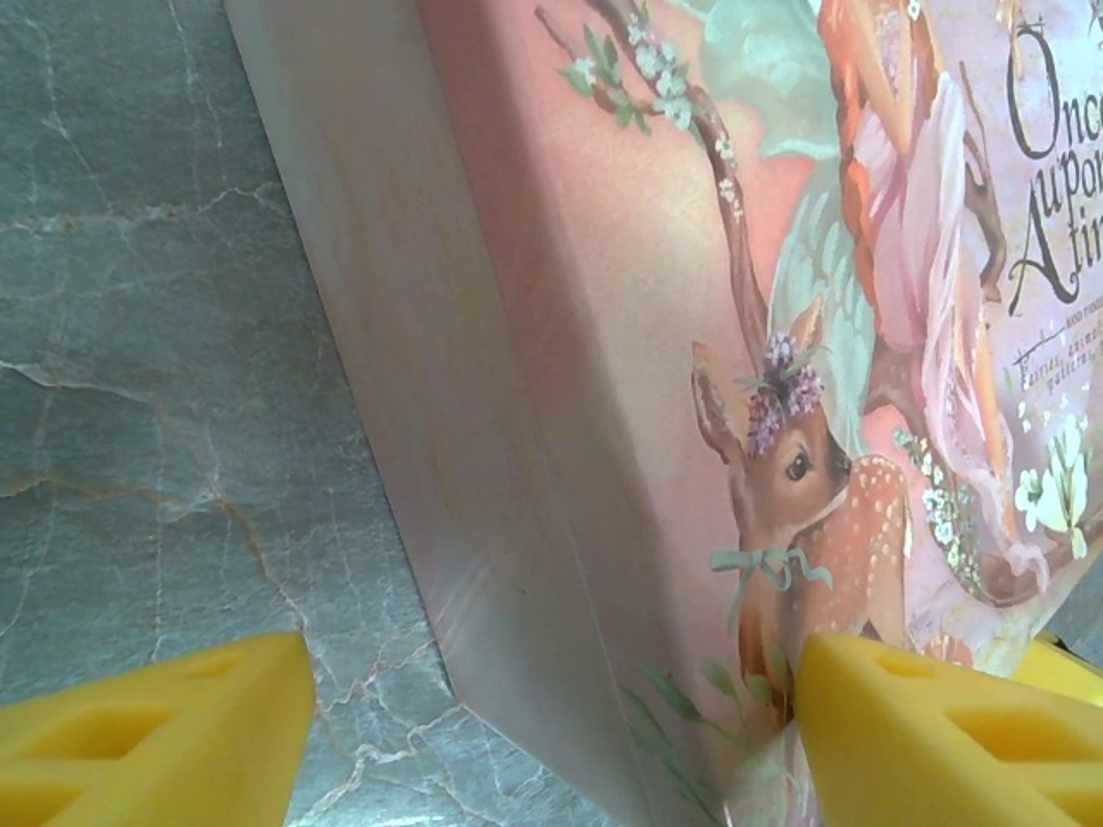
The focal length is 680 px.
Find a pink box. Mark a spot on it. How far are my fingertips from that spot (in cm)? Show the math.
Where the fingertips would meet: pixel (551, 666), depth ≈ 9.4 cm
Pink box: pixel (714, 292), depth ≈ 8.3 cm
Forward = object depth - fingertip depth = 8.3 - 9.4 = -1.1 cm
Right of the fingertips ≈ 2.0 cm
Down from the fingertips ≈ -5.0 cm
Total distance = √(forward² + right² + down²) = √((-1.1)² + 2.0² + (-5.0)²) = 5.5 cm
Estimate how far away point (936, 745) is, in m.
0.063
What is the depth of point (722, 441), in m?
0.084
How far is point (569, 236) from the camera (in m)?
0.073
